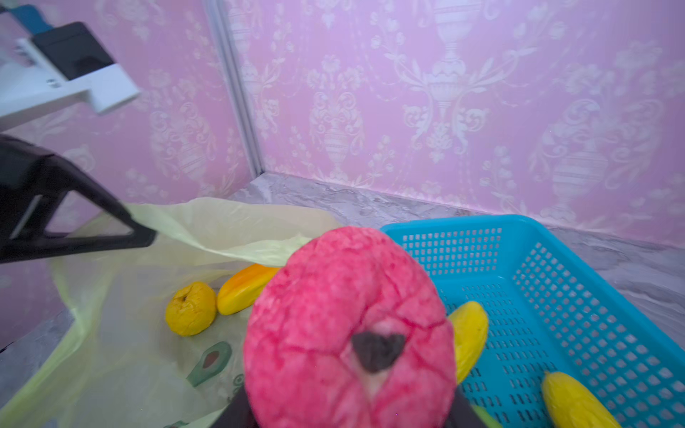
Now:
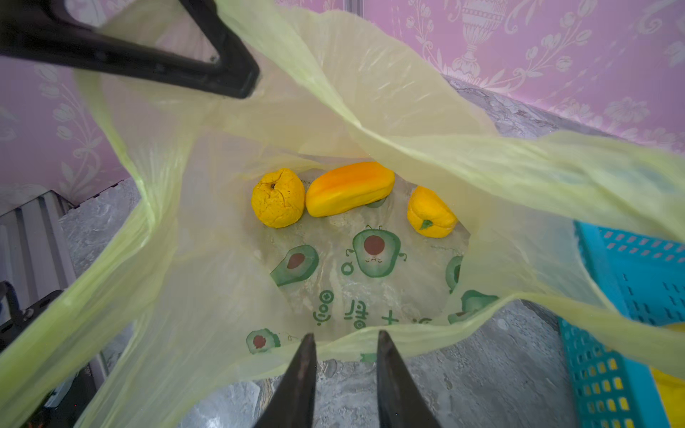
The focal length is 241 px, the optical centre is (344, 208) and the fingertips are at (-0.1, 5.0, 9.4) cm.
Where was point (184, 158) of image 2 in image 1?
[106, 288]
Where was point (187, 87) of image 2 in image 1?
[113, 249]
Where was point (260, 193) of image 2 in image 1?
[173, 307]
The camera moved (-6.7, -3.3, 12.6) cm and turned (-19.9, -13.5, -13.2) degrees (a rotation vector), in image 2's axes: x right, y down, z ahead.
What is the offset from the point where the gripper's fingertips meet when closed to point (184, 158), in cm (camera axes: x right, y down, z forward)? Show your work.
Match in image 1: (106, 288)
Lens distortion: small, but non-square pixels can throw off triangulation
Estimated depth ~ 12.7 cm
Right of the camera = (x - centre x) * depth / focal length = (184 - 344) * 12.7 / 241 = -8.4 cm
Down from the camera = (y - centre y) * depth / focal length = (158 - 208) * 12.7 / 241 = -2.6 cm
From the fingertips = (right, down, depth) - fingertips = (-8.4, -2.6, 12.7) - (-0.1, 5.0, 9.4) = (-8.3, -7.6, 3.3) cm
If I closed now, would that point be between the fingertips? no
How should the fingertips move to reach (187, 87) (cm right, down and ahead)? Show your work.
Match in image 1: (113, 249)
Lens distortion: small, but non-square pixels can throw off triangulation
Estimated depth ~ 9.8 cm
Right of the camera ~ -6.4 cm
Down from the camera ~ -4.6 cm
From the fingertips = (right, down, depth) - fingertips = (-6.4, -4.6, 9.8) - (-0.1, 5.0, 9.4) = (-6.3, -9.6, 0.4) cm
If I closed now, would that point be between the fingertips? no
